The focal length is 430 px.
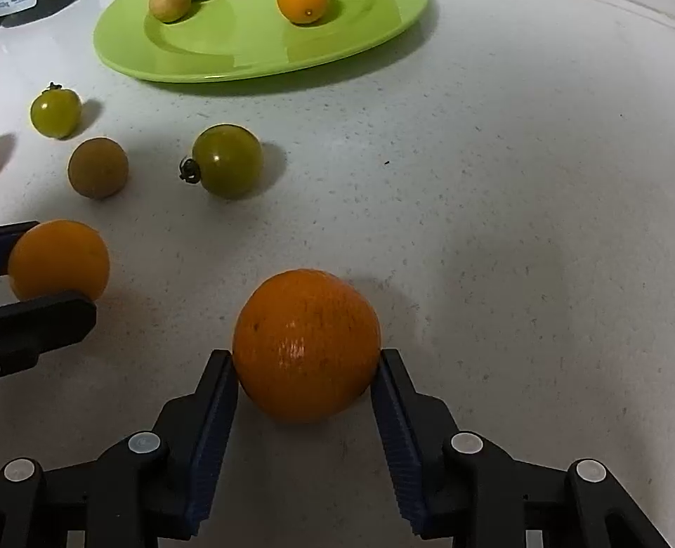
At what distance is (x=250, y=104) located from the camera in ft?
0.650

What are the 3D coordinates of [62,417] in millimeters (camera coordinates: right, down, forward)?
(-95, 53, 124)

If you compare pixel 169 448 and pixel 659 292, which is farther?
pixel 659 292

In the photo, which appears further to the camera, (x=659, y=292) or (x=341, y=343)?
(x=659, y=292)

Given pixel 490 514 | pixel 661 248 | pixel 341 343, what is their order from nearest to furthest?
1. pixel 490 514
2. pixel 341 343
3. pixel 661 248

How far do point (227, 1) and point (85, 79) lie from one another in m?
0.112

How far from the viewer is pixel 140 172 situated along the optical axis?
0.178m

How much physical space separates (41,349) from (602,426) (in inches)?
7.02

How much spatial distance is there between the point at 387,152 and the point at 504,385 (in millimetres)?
106

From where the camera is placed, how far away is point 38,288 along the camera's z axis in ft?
0.373

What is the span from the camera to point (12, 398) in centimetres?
12.6

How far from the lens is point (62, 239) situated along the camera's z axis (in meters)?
0.117

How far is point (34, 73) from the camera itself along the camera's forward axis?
235mm

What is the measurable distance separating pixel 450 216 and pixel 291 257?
6.3 centimetres

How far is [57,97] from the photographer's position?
0.175 metres

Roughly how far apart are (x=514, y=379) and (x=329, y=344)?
0.227 ft

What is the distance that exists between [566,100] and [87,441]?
27.1 cm

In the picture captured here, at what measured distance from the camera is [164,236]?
161 mm

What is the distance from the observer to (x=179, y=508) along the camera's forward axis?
0.067 metres

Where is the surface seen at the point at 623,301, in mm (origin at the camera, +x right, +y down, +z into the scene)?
(113, 12, 144)

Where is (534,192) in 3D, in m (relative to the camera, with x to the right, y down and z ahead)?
(0.084, -0.033, 0.169)

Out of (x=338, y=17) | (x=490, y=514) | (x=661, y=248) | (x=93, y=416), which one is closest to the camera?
(x=490, y=514)

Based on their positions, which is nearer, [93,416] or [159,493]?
[159,493]
